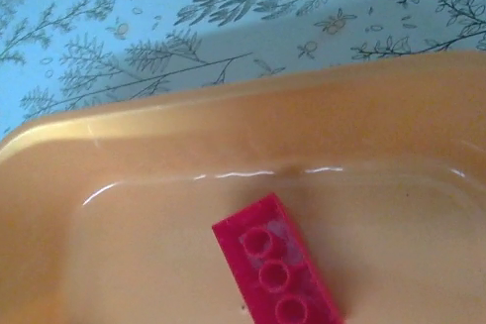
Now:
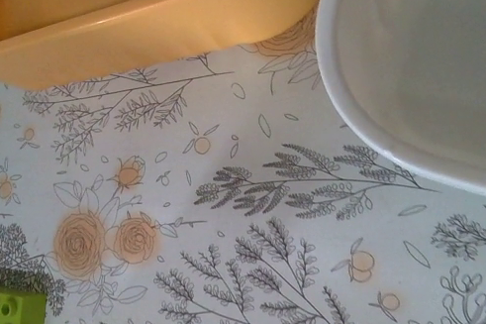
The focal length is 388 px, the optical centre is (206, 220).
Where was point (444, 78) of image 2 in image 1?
out of view
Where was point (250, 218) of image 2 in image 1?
out of view
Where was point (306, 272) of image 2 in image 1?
out of view
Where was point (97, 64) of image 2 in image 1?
out of view
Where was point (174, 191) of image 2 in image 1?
out of view
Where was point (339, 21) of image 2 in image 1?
out of view
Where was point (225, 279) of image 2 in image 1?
out of view
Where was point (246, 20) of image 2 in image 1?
out of view
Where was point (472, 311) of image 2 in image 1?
out of view
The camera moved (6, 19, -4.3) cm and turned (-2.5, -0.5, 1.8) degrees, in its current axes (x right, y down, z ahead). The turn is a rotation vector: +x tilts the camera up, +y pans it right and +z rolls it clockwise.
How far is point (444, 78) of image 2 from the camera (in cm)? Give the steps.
In image 1: out of view, so can't triangulate
Depth: about 16.1 cm
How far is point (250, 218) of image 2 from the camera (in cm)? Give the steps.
In image 1: out of view, so can't triangulate
Depth: about 19.3 cm
